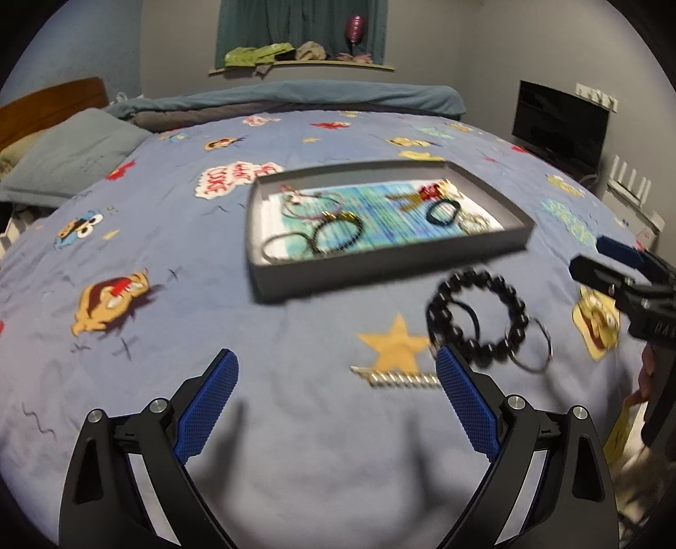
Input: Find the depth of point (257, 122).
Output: About 0.775m
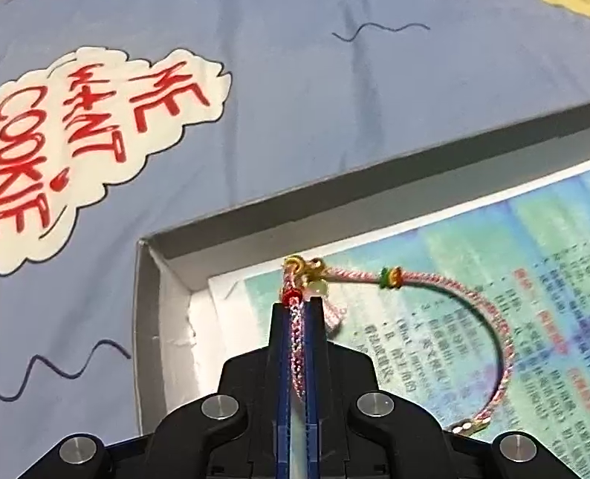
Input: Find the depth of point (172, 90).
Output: About 0.223m
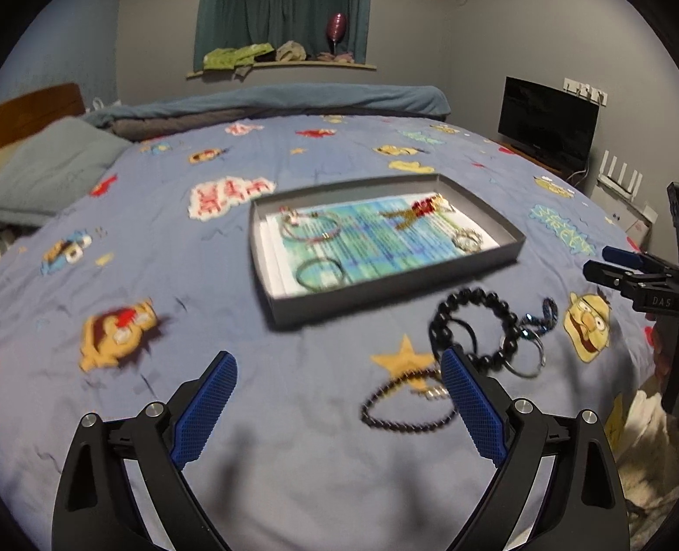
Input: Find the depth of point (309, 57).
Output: About 1.951m
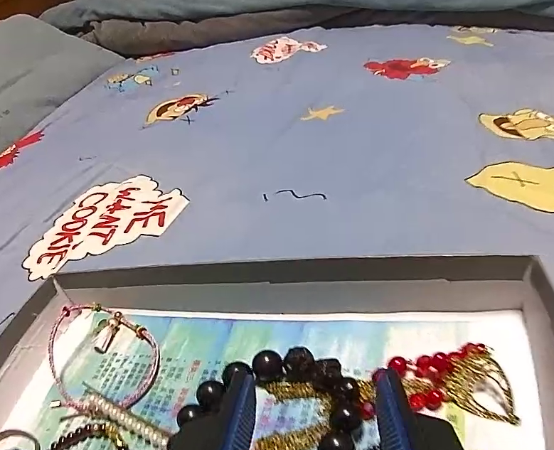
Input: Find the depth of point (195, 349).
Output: About 0.226m
